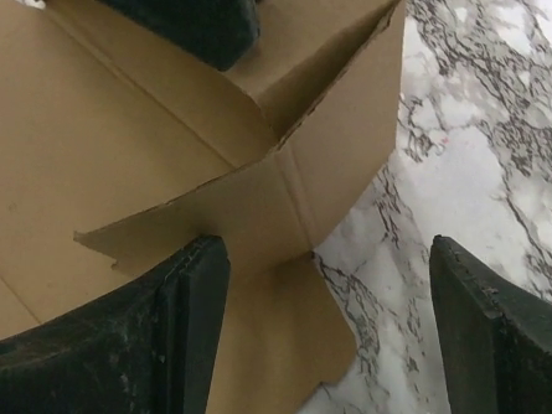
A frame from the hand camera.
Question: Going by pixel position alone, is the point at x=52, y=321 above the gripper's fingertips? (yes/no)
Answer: No.

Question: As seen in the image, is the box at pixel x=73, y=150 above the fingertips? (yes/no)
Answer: Yes.

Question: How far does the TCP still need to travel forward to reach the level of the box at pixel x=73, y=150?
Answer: The box at pixel x=73, y=150 is 7.4 centimeters ahead.

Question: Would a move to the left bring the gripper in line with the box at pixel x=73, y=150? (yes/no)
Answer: Yes.

